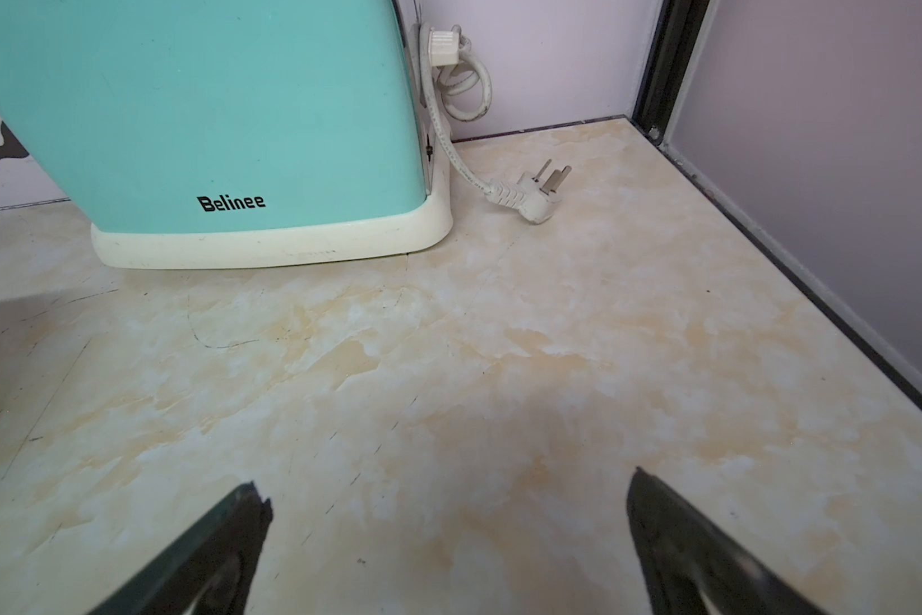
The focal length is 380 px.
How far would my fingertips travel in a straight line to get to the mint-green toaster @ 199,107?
239 millimeters

